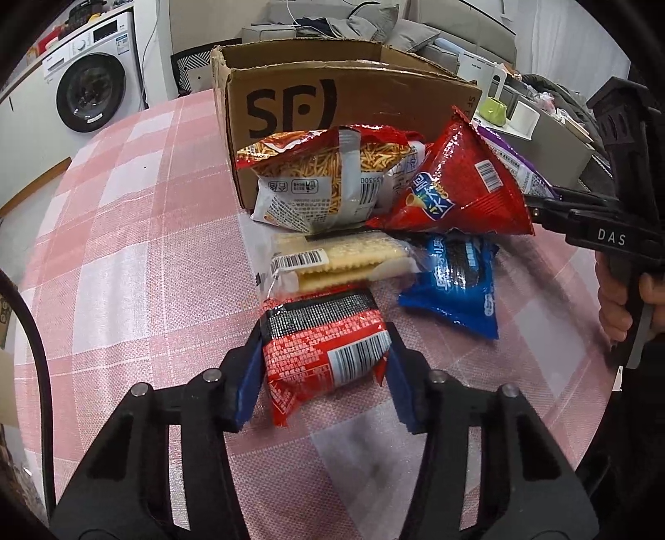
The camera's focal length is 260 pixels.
Depth-wise, point 424,386 or point 316,117: which comes first? Point 424,386 is nearer.
I want to know how far point 456,142 is from the camera. I need it in mm. Roughly 144 millimetres.
Can you estimate how far point 316,117 is from point 393,107 in mm? That's roughly 66 millimetres.
Work out how far point 132,251 is from the camera's viewpoint. I need it in mm. Close to 179 millimetres.
I'd like the distance from the camera to point 168,332. I need it in mm. 145 millimetres or so.
does point 180,347 exceed 70 millimetres in distance from the camera Yes
